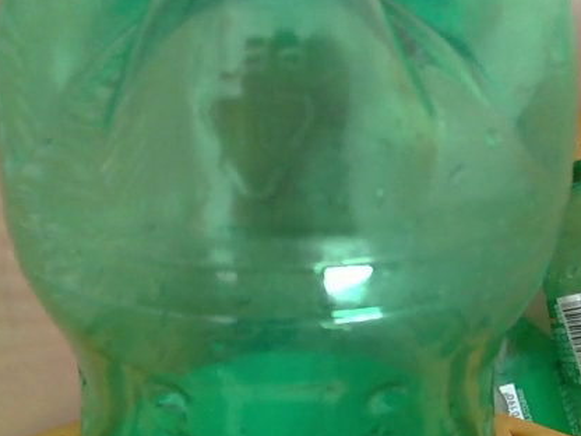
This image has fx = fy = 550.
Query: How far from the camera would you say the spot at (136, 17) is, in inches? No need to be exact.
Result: 3 inches
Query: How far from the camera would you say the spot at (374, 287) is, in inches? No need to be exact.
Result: 3 inches
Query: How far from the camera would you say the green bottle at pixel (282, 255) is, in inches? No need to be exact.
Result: 3 inches
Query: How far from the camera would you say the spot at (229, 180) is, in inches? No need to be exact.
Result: 3 inches
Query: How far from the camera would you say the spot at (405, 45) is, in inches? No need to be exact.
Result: 3 inches
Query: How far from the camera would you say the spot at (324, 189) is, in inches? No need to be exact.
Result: 3 inches
